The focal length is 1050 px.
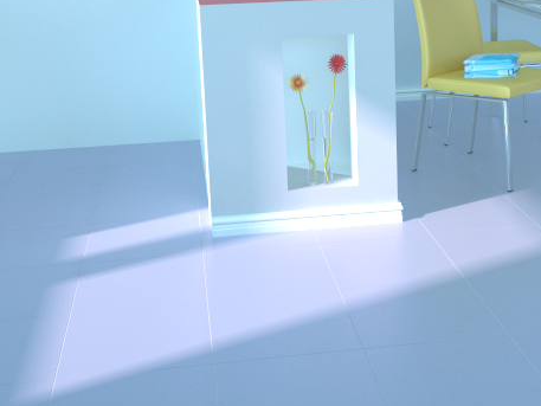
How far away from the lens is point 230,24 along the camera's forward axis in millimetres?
3189

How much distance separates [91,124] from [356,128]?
5.48 feet

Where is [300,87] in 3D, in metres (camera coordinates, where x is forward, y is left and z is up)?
(3.30, -0.09, 0.37)

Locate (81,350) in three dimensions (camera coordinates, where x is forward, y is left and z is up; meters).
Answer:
(2.59, 0.45, -0.35)

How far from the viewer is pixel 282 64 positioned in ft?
10.6

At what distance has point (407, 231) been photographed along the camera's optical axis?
331 centimetres

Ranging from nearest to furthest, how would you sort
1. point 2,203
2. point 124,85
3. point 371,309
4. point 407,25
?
point 371,309
point 2,203
point 124,85
point 407,25

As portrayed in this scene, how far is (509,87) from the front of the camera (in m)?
3.57

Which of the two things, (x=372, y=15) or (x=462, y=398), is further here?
(x=372, y=15)

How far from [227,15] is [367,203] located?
752mm

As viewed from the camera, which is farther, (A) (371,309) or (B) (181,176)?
(B) (181,176)

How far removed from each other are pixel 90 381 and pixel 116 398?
113mm

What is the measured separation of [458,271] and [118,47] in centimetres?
215

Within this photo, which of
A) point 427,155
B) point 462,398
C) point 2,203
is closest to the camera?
point 462,398

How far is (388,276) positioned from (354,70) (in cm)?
70

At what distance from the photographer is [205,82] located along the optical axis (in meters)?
3.23

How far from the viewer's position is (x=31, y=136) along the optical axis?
461 cm

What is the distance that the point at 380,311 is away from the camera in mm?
2709

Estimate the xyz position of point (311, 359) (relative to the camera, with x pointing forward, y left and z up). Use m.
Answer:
(2.47, -0.10, -0.36)

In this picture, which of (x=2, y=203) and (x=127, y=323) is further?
(x=2, y=203)

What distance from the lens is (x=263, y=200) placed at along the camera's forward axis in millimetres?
3357

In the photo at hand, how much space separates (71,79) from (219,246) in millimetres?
1609

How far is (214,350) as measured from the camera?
2.54m
